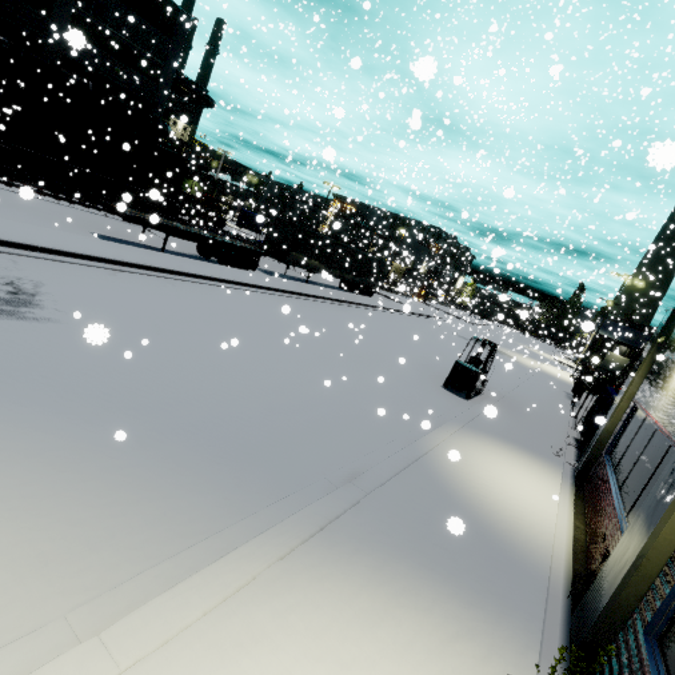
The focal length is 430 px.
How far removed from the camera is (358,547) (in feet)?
17.4

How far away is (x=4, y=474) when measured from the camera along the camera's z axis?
428 cm

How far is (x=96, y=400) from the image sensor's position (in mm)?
6239

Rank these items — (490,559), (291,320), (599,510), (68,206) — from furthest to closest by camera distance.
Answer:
(68,206) → (291,320) → (599,510) → (490,559)

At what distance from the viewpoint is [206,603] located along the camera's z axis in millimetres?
3642

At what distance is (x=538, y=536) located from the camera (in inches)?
302

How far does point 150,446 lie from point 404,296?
62.5 m

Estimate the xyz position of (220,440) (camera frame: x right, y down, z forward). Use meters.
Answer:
(-1.88, 1.63, 6.69)

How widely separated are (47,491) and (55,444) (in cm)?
84

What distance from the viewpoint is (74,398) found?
6.05 m

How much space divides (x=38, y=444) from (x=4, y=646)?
2507 millimetres

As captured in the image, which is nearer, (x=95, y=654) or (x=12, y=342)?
(x=95, y=654)

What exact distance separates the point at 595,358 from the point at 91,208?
973 inches

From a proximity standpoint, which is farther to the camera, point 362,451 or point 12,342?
point 362,451

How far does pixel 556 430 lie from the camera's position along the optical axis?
16.6 metres

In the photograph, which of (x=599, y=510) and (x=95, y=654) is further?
(x=599, y=510)

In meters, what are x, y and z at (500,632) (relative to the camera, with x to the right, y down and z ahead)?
(1.77, 3.24, 5.00)

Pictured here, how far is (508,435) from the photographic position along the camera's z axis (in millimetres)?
13083

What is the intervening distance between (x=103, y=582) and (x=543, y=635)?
5.10 meters

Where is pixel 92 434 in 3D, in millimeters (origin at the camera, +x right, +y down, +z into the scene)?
(-3283, 1285, 5489)

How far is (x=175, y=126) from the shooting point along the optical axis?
1976 inches

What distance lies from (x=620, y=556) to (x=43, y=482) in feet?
21.9

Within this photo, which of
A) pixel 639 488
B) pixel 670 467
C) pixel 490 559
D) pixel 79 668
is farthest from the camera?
pixel 639 488
